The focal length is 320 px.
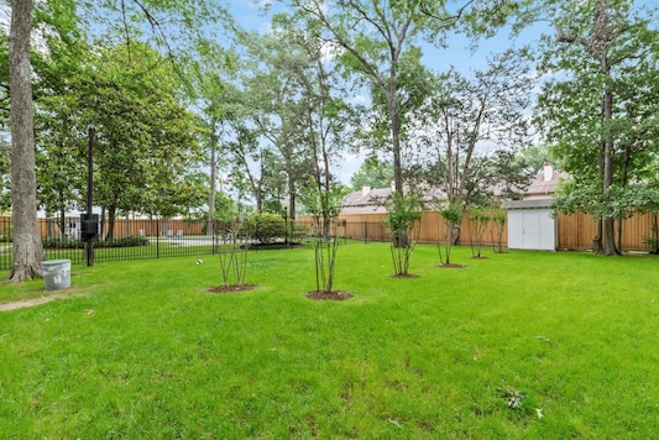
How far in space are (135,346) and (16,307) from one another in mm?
3026

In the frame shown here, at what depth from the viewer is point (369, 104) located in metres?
16.8

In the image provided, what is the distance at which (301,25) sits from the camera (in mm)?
14830

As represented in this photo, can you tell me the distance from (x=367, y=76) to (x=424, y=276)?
12.0 m

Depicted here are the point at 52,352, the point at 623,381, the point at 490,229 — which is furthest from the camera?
the point at 490,229

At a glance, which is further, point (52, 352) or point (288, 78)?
point (288, 78)

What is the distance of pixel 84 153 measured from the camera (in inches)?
496

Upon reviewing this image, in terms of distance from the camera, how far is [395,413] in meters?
2.19

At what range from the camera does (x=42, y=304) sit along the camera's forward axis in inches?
195

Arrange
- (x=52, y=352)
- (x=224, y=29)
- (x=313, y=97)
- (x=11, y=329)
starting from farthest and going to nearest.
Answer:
(x=313, y=97), (x=224, y=29), (x=11, y=329), (x=52, y=352)

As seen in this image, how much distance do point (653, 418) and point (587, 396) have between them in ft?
1.16

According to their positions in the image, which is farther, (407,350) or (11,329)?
(11,329)

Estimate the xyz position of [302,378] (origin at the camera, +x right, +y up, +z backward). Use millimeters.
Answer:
(-214, -1295, -2623)

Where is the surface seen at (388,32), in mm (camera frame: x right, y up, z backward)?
(2424, 7509, -13054)

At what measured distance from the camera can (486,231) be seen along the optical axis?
14.7m

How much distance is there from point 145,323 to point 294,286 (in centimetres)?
258

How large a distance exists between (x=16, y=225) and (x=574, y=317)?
975cm

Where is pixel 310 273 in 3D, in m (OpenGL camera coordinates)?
(-0.40, -1.23, -7.34)

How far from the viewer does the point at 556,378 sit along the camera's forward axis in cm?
254

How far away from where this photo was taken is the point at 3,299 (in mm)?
5277

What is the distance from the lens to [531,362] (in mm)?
2819

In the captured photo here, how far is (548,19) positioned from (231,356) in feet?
43.1
